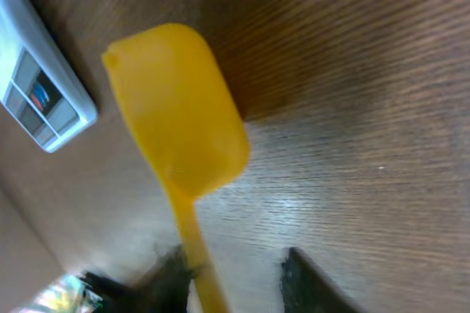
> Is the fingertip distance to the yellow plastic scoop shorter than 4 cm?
No
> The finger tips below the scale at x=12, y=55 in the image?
Yes
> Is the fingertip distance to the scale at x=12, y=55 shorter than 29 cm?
Yes
